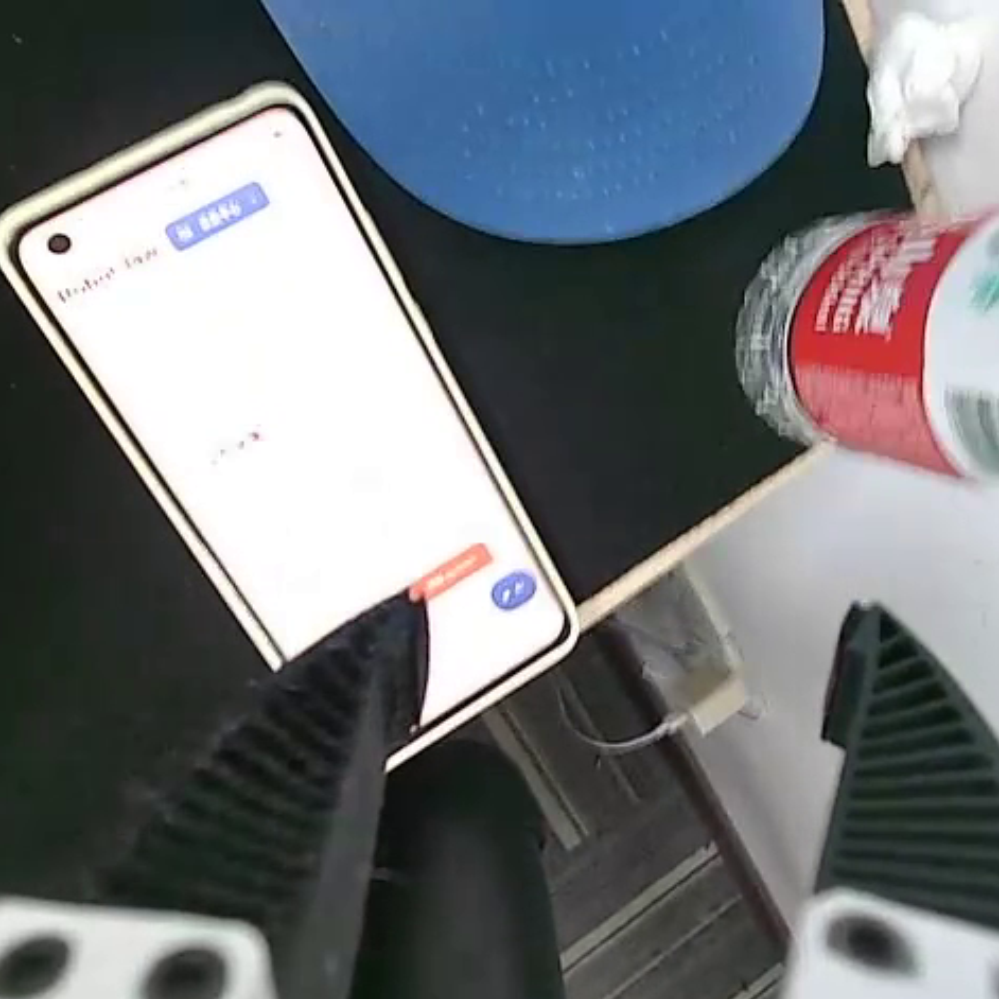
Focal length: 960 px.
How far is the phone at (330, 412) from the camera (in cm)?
23.5
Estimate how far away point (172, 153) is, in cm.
21.7
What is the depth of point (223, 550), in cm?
23.9
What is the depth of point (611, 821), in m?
1.254
